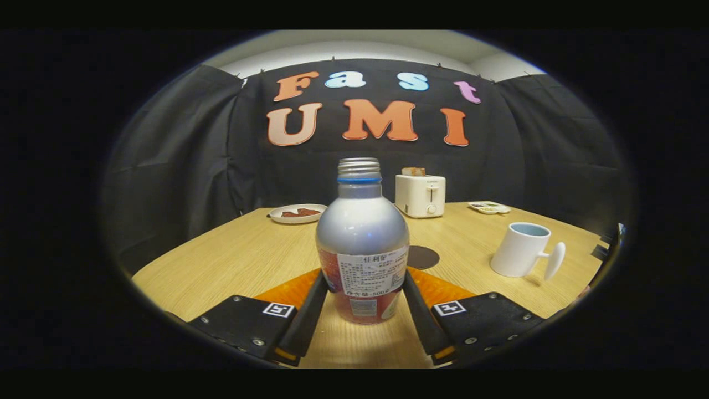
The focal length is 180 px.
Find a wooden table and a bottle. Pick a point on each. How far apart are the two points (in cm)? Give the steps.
Wooden table: pixel (232, 265), depth ≈ 23.3 cm
Bottle: pixel (363, 244), depth ≈ 9.4 cm
Offset in the image plane ≈ 23.1 cm
Depth offset = 23.3 - 9.4 = 13.9 cm
Distance = √(offset in the image plane² + depth offset²) = √(23.1² + 13.9²) = 27.0 cm
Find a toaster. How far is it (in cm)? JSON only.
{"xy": [419, 195], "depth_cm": 46.5}
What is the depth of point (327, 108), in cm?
69.3
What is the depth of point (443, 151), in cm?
71.0
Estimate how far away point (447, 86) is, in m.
0.597
